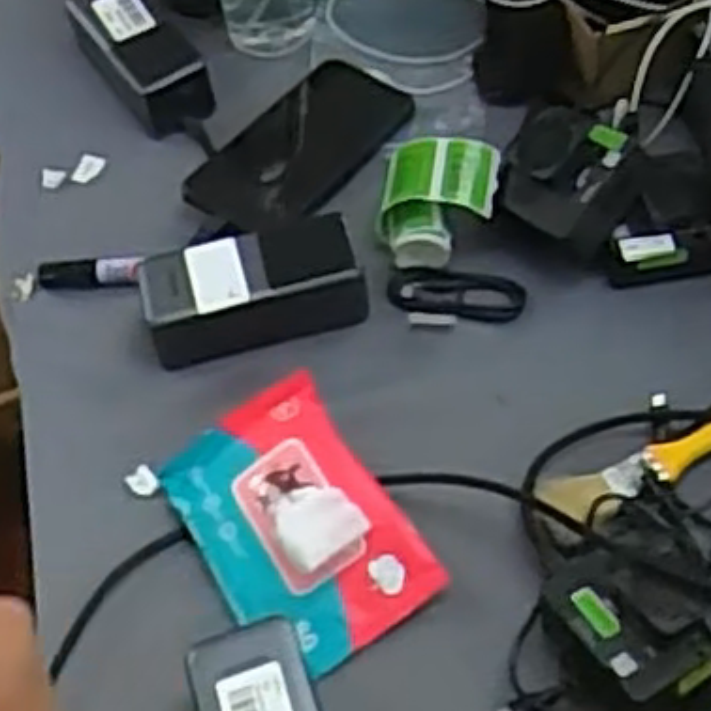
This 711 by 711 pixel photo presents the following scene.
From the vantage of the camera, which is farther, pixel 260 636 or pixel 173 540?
pixel 173 540

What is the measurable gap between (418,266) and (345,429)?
4.51 inches

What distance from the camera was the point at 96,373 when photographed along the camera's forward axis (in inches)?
30.70

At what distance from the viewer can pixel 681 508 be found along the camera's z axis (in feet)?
2.207

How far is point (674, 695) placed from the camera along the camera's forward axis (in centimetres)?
59.2

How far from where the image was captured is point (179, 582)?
685 mm

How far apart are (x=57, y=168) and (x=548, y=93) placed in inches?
13.27

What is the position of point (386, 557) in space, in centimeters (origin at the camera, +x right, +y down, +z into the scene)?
(1.7, 10.2, 66.8)

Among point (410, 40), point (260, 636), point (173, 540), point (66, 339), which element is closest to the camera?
point (260, 636)

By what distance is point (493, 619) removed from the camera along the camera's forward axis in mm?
652

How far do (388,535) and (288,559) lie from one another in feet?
0.178

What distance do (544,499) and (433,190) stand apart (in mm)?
205

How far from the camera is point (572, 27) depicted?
0.814m

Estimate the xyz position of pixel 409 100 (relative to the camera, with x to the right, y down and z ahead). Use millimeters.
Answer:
(37, -179, 871)

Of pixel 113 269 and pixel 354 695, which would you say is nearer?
pixel 354 695

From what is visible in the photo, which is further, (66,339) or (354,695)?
(66,339)

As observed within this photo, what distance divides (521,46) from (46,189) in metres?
0.340

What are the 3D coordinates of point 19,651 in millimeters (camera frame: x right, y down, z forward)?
(-64, 56, 257)

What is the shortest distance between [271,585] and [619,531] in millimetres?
180

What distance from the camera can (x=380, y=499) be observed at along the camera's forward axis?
0.678 metres

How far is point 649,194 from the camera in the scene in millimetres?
755

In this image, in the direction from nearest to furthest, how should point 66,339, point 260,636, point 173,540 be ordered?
point 260,636
point 173,540
point 66,339

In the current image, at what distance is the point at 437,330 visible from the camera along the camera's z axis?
2.492ft
